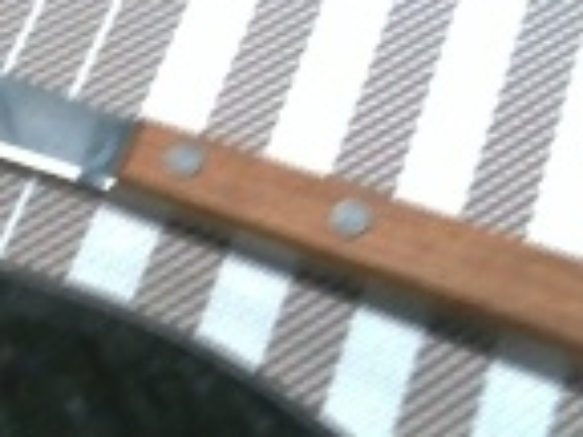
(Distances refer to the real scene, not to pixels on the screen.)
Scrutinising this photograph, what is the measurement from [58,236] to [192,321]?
0.026 metres

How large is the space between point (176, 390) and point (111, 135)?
52 mm

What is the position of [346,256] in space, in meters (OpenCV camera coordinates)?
(0.008, 0.006, 0.139)

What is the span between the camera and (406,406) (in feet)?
0.469

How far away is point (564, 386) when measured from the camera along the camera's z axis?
150mm

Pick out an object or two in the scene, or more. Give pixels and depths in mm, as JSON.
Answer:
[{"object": "knife", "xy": [135, 167], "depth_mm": 137}]

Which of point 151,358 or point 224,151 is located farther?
point 224,151

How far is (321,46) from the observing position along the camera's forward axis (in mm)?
164

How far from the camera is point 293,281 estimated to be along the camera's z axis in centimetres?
14.6

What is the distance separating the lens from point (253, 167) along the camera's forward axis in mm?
141

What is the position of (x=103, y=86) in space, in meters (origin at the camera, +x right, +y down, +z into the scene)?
(-0.033, -0.023, 0.152)

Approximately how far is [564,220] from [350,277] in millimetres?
41

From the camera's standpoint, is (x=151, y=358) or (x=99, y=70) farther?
(x=99, y=70)

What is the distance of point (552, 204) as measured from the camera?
16.2 centimetres

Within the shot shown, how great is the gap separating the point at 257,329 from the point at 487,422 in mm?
38

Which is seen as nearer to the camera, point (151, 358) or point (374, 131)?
point (151, 358)

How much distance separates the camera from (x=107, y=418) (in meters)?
0.113

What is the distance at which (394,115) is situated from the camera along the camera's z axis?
0.532 ft
